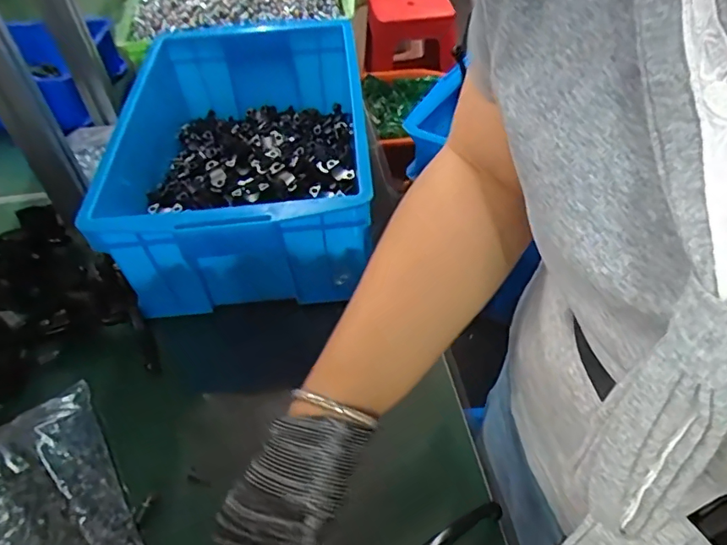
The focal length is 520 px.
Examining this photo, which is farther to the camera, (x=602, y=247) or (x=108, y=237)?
(x=108, y=237)

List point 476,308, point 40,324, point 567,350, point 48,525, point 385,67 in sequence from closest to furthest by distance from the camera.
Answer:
1. point 567,350
2. point 476,308
3. point 48,525
4. point 40,324
5. point 385,67

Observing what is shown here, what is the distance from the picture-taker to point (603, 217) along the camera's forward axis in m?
0.172

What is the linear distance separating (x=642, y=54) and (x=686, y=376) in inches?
3.50

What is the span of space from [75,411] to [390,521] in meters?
0.407

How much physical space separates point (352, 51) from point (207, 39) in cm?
22.4

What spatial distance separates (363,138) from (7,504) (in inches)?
19.34

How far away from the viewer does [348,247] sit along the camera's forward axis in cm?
57.9

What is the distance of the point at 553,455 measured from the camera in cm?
30.8

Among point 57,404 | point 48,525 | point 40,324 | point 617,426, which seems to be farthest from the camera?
point 40,324

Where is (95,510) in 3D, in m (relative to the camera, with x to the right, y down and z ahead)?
(-0.237, 0.211, 0.457)

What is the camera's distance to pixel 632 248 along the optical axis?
0.167 m

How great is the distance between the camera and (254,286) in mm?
609

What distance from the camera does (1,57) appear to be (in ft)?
1.858

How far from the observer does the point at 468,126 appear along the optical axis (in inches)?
14.20

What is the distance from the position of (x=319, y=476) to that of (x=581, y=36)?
25.6 centimetres

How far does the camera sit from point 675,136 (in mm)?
139

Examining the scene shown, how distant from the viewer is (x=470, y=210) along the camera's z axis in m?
0.362

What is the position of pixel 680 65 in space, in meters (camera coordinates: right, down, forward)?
(0.086, -0.056, 0.140)

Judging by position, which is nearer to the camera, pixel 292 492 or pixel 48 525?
pixel 292 492

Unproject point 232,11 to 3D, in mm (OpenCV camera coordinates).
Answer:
(-237, -471, 934)

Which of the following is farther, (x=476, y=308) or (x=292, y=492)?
(x=476, y=308)

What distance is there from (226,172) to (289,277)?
0.545 ft
